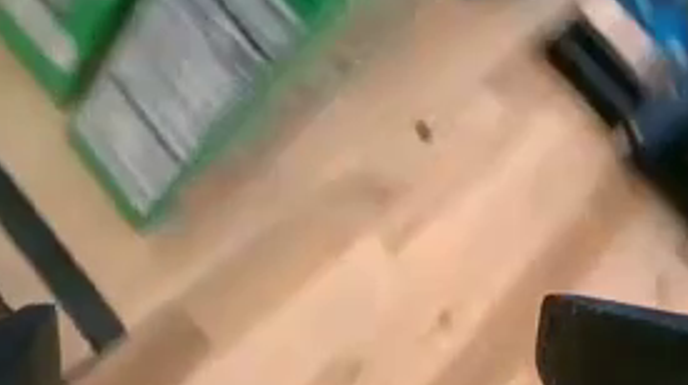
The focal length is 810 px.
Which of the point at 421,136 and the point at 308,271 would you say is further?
the point at 421,136

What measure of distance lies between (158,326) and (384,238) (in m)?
0.182

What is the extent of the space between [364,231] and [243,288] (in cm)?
10.9

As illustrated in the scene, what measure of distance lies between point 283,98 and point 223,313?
0.243 metres

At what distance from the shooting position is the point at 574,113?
30.25 inches

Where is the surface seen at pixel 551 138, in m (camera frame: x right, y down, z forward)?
(0.174, -0.046, 0.727)

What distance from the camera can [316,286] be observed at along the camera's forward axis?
49.3cm

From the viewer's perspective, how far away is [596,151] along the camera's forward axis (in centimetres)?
75.6

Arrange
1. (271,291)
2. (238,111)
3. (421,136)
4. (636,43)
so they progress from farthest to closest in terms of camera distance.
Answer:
1. (636,43)
2. (421,136)
3. (271,291)
4. (238,111)

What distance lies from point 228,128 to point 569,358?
0.433 feet

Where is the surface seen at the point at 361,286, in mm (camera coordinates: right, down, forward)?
(9, 59, 513)

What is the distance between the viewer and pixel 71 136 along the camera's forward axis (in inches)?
10.18

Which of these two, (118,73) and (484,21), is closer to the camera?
(118,73)

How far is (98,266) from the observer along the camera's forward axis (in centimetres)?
24.4

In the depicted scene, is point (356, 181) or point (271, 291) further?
point (356, 181)

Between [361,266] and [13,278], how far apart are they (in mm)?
334

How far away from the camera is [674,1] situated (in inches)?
126.14

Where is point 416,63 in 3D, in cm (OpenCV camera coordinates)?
(3.3, -6.1, 39.5)

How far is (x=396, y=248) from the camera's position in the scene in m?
0.548

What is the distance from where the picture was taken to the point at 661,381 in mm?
86

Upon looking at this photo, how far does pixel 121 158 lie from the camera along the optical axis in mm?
245

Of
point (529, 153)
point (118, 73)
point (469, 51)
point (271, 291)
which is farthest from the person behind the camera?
point (529, 153)

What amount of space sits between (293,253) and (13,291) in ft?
0.977
